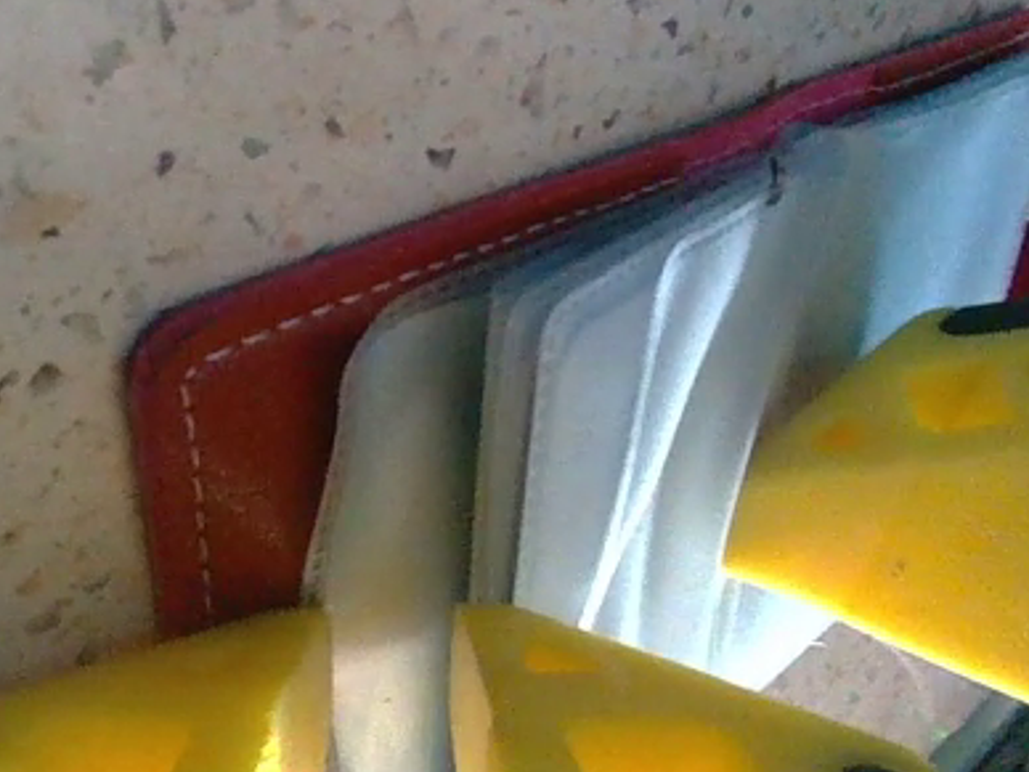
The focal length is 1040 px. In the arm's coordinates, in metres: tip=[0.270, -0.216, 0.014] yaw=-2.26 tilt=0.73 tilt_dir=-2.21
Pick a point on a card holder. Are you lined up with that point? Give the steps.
Card holder: at (221, 436)
Spot straight below the gripper: (372, 647)
Gap right in the picture ≈ -0.012 m
Gap up in the picture ≈ 0.026 m
Picture right, in the arm's axes = (cos(yaw), sin(yaw)) = (cos(-2.26), sin(-2.26)) = (-0.636, -0.772)
Picture up, in the arm's axes = (-sin(yaw), cos(yaw)) = (0.772, -0.636)
Move = gap right × picture right + gap up × picture up = -0.012 × (-0.636, -0.772) + 0.026 × (0.772, -0.636) = (0.028, -0.007) m
Goal = tip + move = (0.270, -0.216) + (0.028, -0.007) = (0.298, -0.223) m
Distance to move = √(0.028² + (-0.007)²) = 0.029 m
Lined up (within 0.02 m)? 0.029 ≥ 0.02, so no
